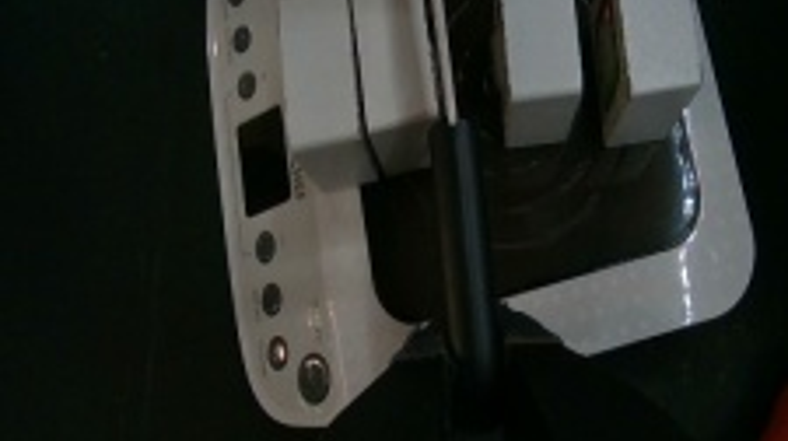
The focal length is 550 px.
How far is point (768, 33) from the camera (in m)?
0.228
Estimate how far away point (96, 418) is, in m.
0.223
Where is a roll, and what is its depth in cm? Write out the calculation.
Location: (530, 57)
Edge pixels: (499, 48), (576, 40)
Size in the image = √((576 - 499)² + (48 - 40)²) = 77 px
True size ≈ 2.3 cm
Distance = focal length · true size / size in the image = 550 · 2.3 / 77 = 16.4 cm
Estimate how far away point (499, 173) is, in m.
0.202
